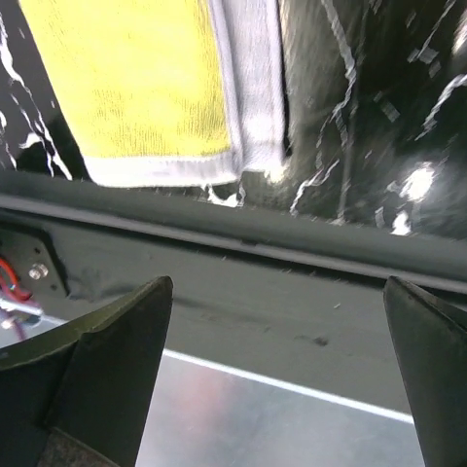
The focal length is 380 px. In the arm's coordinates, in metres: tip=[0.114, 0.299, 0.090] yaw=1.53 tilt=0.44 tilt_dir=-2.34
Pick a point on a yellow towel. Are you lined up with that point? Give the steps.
Yellow towel: pixel (132, 65)
Spot straight below the gripper: (327, 196)
Error right in the picture ≈ -0.101 m
Error up in the picture ≈ 0.067 m
Picture right, in the arm's axes = (cos(yaw), sin(yaw)) = (cos(1.53), sin(1.53)) = (0.041, 0.999)
Picture up, in the arm's axes = (-sin(yaw), cos(yaw)) = (-0.999, 0.041)
Move = error right * picture right + error up * picture up = -0.101 * (0.041, 0.999) + 0.067 * (-0.999, 0.041) = (-0.071, -0.098) m
Target = tip + move = (0.114, 0.299) + (-0.071, -0.098) = (0.043, 0.201) m
Distance to move = sqrt((-0.071)^2 + (-0.098)^2) = 0.121 m
Lined up (within 0.02 m)? 0.121 >= 0.02, so no
